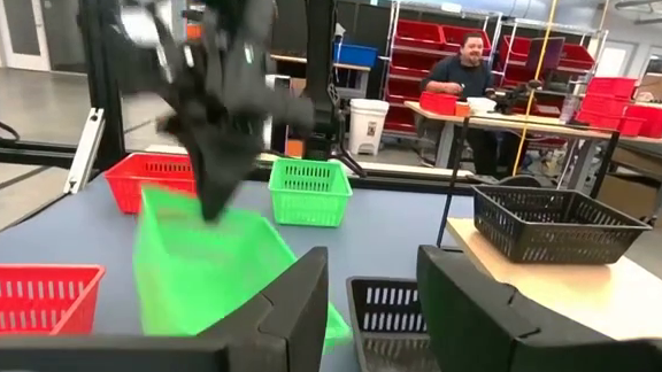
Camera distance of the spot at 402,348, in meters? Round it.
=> 0.32 meters.
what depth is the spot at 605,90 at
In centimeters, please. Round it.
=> 237 centimeters.
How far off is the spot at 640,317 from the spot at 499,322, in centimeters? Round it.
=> 36 centimeters.
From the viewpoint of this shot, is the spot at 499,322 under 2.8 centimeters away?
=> No.
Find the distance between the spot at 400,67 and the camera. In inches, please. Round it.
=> 149 inches.
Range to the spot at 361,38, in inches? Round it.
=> 149 inches.
